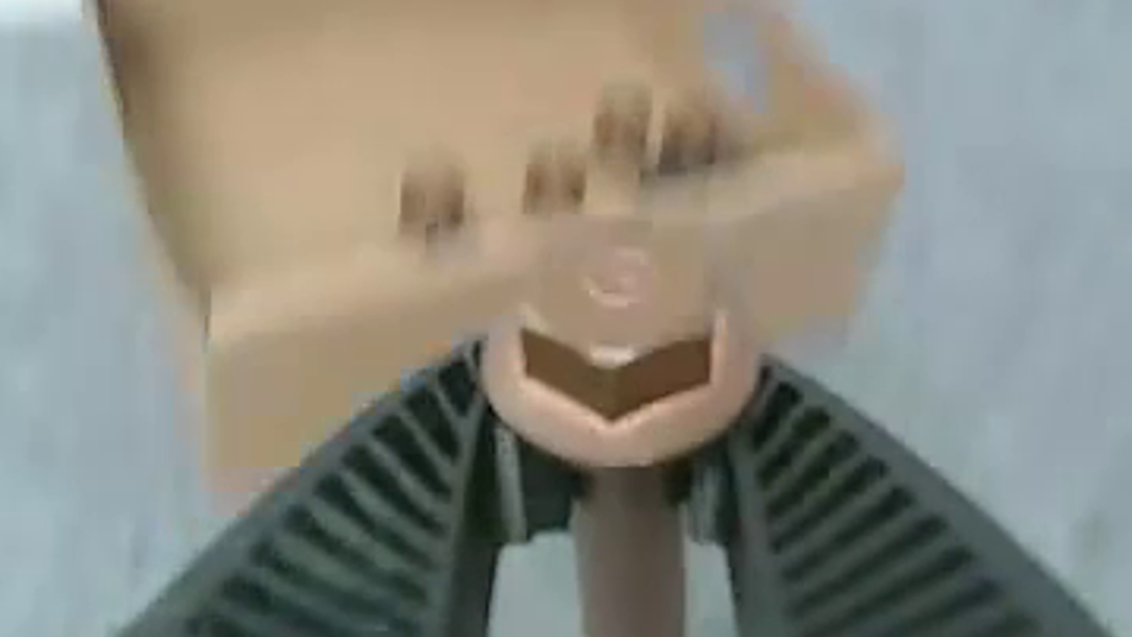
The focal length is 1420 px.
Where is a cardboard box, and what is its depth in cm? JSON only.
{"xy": [320, 20], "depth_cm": 50.2}
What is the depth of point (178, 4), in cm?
47.3
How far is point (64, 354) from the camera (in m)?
0.388
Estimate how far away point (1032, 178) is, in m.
0.508
